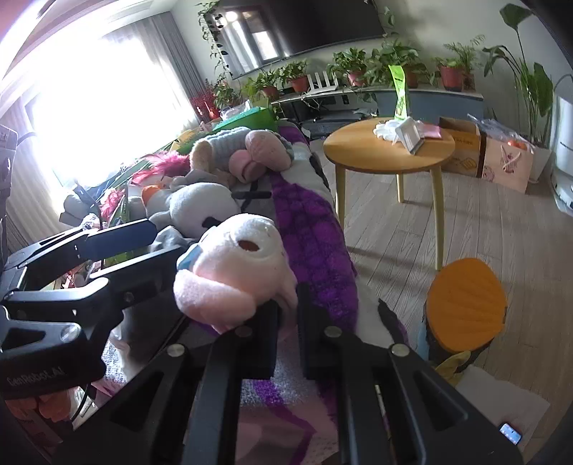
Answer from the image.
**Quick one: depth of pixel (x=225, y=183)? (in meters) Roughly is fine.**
0.27m

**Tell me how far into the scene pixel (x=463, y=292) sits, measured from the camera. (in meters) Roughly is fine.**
0.33m

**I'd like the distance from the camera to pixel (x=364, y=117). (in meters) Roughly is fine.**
1.30m

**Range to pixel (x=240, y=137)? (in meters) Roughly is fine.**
0.27m

